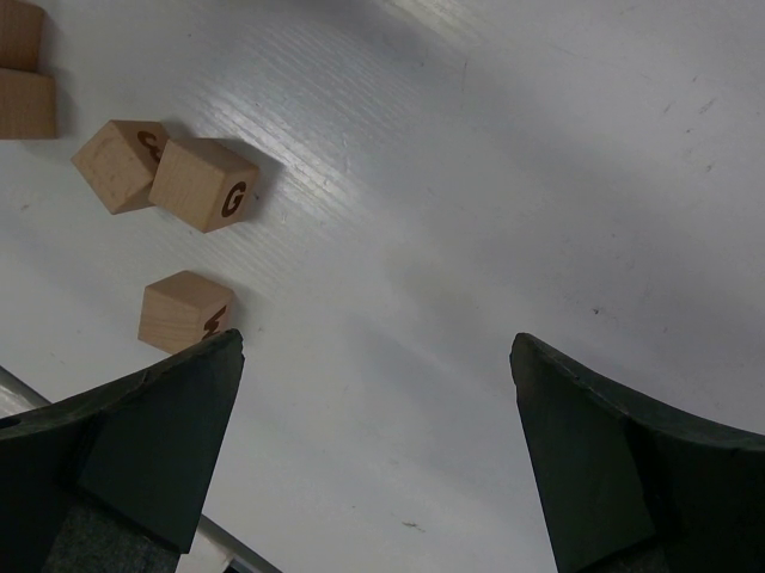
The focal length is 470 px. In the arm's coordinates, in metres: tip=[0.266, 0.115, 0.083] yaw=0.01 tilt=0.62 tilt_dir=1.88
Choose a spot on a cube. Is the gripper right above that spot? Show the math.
Cube: pixel (25, 32)
Spot straight below the gripper: (415, 280)
Offset right in the image: about -0.181 m
Offset up in the image: about 0.111 m
Image right, in the arm's axes = (cos(yaw), sin(yaw)) = (cos(0.01), sin(0.01)) = (1.000, 0.010)
Image up, in the arm's axes = (-sin(yaw), cos(yaw)) = (-0.010, 1.000)
Move = offset right * image right + offset up * image up = -0.181 * (1.000, 0.010) + 0.111 * (-0.010, 1.000) = (-0.182, 0.109) m
Goal = tip + move = (0.266, 0.115) + (-0.182, 0.109) = (0.084, 0.224) m
Distance to move = sqrt((-0.182)^2 + 0.109^2) = 0.212 m
Lined up (within 0.02 m)? 0.212 >= 0.02, so no
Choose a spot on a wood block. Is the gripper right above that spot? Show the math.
Wood block: pixel (203, 184)
Spot straight below the gripper: (415, 280)
Offset right in the image: about -0.085 m
Offset up in the image: about 0.045 m
Image right, in the arm's axes = (cos(yaw), sin(yaw)) = (cos(0.01), sin(0.01)) = (1.000, 0.010)
Image up, in the arm's axes = (-sin(yaw), cos(yaw)) = (-0.010, 1.000)
Move = offset right * image right + offset up * image up = -0.085 * (1.000, 0.010) + 0.045 * (-0.010, 1.000) = (-0.085, 0.044) m
Goal = tip + move = (0.266, 0.115) + (-0.085, 0.044) = (0.181, 0.159) m
Distance to move = sqrt((-0.085)^2 + 0.044^2) = 0.096 m
Lined up (within 0.02 m)? 0.096 >= 0.02, so no
